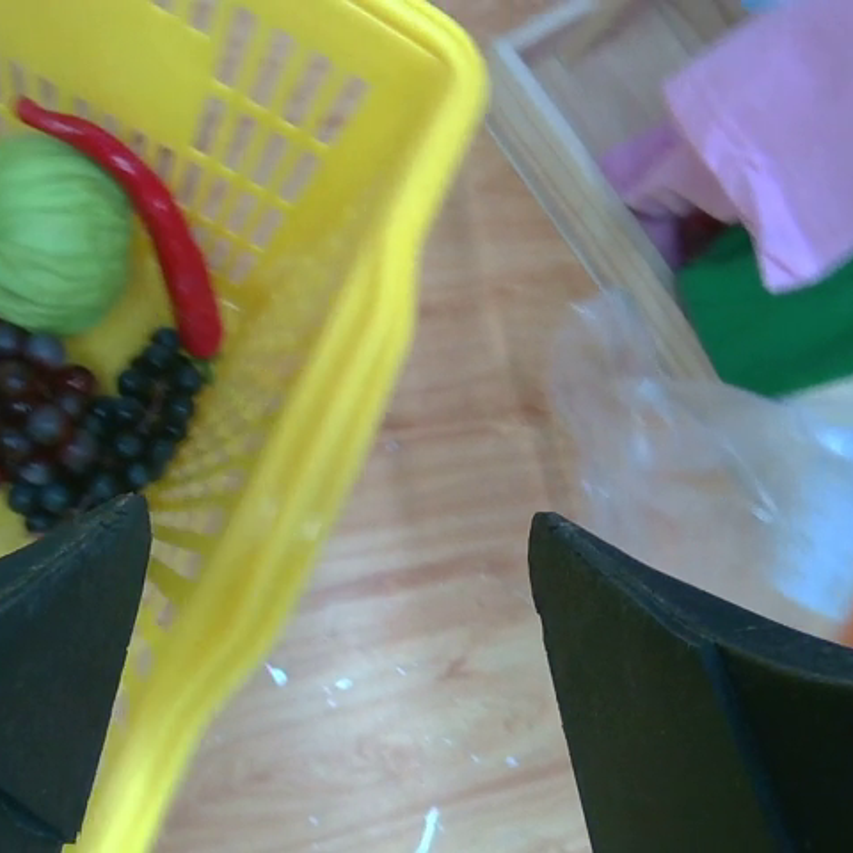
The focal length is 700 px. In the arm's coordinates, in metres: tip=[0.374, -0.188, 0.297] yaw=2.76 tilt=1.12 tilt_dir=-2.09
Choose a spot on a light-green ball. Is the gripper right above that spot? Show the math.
Light-green ball: pixel (47, 226)
Going straight down, the gripper lands at: (295, 534)
Offset right in the image: about -0.095 m
Offset up in the image: about 0.146 m
Image right, in the arm's axes = (cos(yaw), sin(yaw)) = (cos(2.76), sin(2.76)) = (-0.928, 0.372)
Image up, in the arm's axes = (-sin(yaw), cos(yaw)) = (-0.372, -0.928)
Move = offset right * image right + offset up * image up = -0.095 * (-0.928, 0.372) + 0.146 * (-0.372, -0.928) = (0.034, -0.171) m
Goal = tip + move = (0.374, -0.188) + (0.034, -0.171) = (0.408, -0.359) m
Length of the move = sqrt(0.034^2 + (-0.171)^2) = 0.174 m
Lined up (within 0.02 m)? 0.174 >= 0.02, so no
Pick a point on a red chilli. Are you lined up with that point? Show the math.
Red chilli: pixel (180, 256)
Going straight down, the gripper lands at: (295, 534)
Offset right in the image: about -0.033 m
Offset up in the image: about 0.158 m
Image right, in the arm's axes = (cos(yaw), sin(yaw)) = (cos(2.76), sin(2.76)) = (-0.928, 0.372)
Image up, in the arm's axes = (-sin(yaw), cos(yaw)) = (-0.372, -0.928)
Move = offset right * image right + offset up * image up = -0.033 * (-0.928, 0.372) + 0.158 * (-0.372, -0.928) = (-0.028, -0.159) m
Goal = tip + move = (0.374, -0.188) + (-0.028, -0.159) = (0.346, -0.347) m
Length of the move = sqrt((-0.028)^2 + (-0.159)^2) = 0.161 m
Lined up (within 0.02 m)? 0.161 >= 0.02, so no
